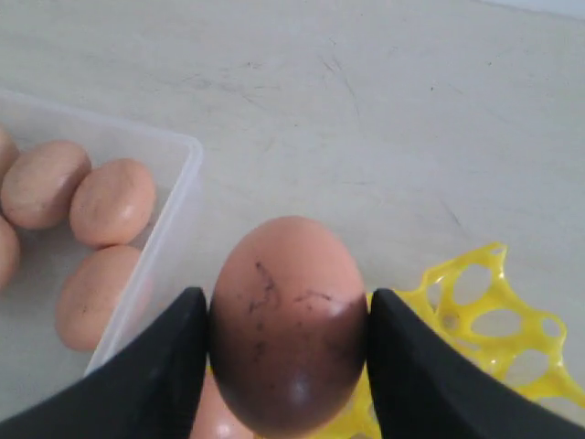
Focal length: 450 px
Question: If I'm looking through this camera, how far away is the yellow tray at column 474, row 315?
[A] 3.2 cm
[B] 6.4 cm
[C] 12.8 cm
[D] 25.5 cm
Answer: [D] 25.5 cm

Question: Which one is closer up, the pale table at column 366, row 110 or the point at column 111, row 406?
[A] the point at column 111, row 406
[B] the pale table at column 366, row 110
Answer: [A] the point at column 111, row 406

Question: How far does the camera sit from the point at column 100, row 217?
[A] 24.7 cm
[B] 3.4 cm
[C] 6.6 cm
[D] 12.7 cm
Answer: [A] 24.7 cm

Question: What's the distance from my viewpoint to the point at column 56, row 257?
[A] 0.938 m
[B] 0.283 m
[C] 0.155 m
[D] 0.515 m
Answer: [B] 0.283 m

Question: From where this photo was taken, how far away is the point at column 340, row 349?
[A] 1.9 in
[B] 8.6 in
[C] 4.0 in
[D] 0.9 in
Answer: [C] 4.0 in

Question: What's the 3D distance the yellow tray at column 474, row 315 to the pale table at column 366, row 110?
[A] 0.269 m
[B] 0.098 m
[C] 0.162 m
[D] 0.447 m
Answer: [C] 0.162 m

